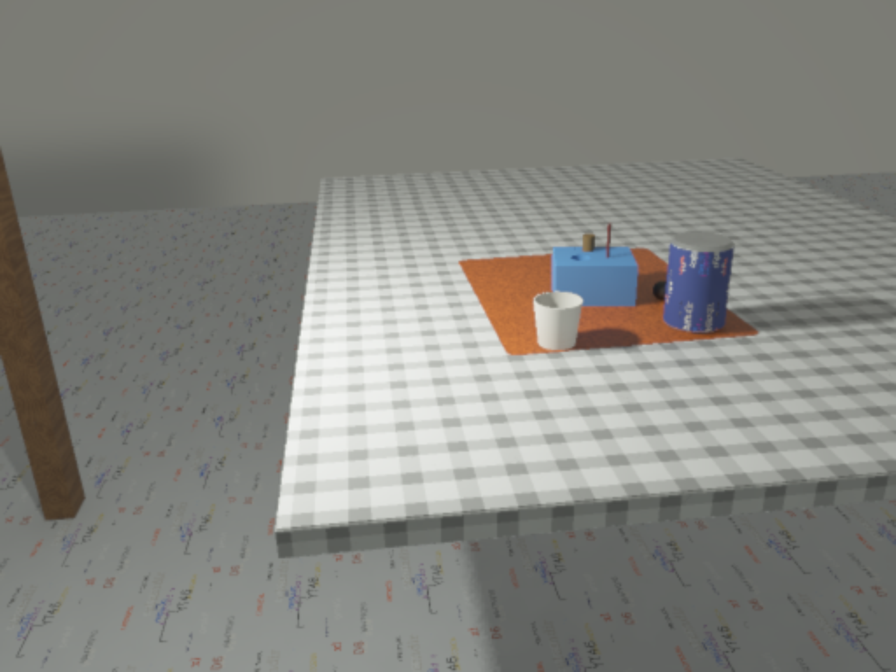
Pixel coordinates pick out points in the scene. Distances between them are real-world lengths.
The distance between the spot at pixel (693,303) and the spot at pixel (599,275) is 141 mm.
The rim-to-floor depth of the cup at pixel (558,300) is 46 mm.
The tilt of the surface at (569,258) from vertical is 87 deg.
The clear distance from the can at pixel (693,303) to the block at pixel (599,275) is 51 mm.
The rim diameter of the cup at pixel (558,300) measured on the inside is 54 mm.
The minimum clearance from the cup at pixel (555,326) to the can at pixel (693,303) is 119 mm.
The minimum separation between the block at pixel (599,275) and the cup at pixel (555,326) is 95 mm.
